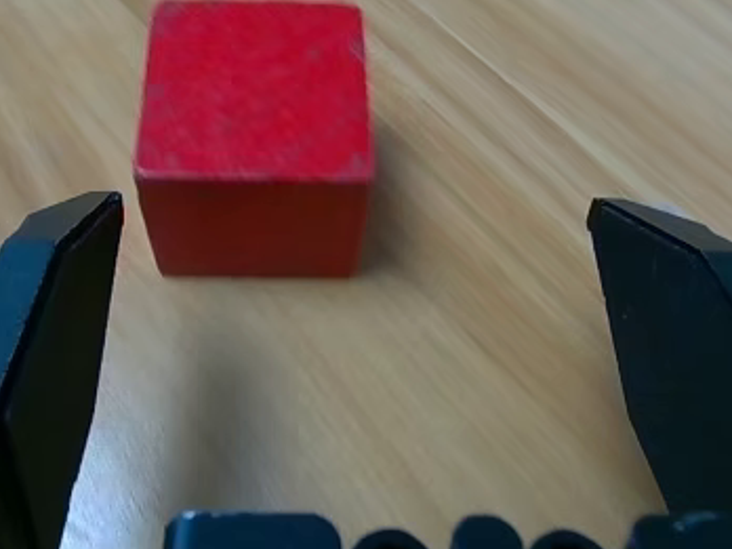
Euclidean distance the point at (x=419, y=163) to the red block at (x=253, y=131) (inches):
2
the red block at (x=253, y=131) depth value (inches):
5
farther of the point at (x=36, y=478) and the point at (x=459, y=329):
point at (x=459, y=329)
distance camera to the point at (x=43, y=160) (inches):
7
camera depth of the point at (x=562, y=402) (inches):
6
